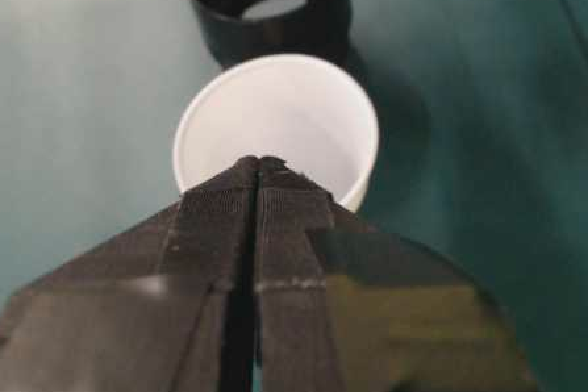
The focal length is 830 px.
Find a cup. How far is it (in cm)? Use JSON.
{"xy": [291, 108], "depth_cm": 34.6}
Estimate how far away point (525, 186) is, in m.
0.36
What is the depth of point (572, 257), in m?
0.34
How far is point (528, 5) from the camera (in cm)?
41.3
